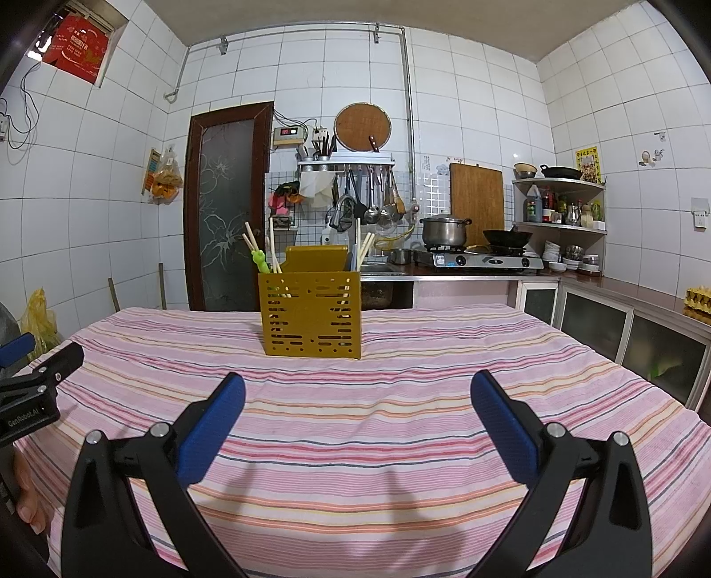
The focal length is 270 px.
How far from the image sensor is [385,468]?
189 mm

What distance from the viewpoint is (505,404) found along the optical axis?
0.075 m

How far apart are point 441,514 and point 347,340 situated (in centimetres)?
28.8

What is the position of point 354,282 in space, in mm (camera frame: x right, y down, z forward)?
(-3, -13, 386)

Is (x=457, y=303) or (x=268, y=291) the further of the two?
(x=457, y=303)

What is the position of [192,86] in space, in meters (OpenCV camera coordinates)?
(-1.281, -1.595, 1.382)

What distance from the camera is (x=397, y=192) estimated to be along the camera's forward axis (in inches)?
63.74

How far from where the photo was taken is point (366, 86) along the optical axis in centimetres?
151.0

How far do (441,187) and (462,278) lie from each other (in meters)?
0.815

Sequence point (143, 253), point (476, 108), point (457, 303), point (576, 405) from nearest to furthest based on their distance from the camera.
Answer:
1. point (576, 405)
2. point (457, 303)
3. point (143, 253)
4. point (476, 108)

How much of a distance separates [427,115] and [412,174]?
0.489 m

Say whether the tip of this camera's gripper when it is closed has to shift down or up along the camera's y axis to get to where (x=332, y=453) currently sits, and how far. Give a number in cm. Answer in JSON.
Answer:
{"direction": "down", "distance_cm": 10.4}

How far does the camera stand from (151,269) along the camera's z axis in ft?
5.081

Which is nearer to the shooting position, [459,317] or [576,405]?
[576,405]

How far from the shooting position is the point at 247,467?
0.593 feet

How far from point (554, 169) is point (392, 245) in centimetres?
130.2

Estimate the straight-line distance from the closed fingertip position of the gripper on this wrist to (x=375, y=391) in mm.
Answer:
198

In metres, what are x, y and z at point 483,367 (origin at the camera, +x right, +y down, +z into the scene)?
(0.176, 0.105, 0.341)

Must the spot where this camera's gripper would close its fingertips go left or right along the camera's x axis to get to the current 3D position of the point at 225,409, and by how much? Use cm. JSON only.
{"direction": "left", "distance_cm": 5.0}

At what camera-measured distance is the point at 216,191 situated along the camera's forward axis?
63.57 inches

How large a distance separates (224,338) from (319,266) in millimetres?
220

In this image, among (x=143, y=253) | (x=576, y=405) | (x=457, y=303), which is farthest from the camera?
(x=143, y=253)

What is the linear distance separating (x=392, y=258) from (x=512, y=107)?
1668mm

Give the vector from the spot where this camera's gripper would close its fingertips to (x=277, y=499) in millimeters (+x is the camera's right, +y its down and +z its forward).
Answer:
(-59, 116, 23)

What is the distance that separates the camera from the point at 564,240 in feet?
5.398

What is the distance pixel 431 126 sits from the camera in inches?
62.92

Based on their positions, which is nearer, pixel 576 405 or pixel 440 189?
pixel 576 405
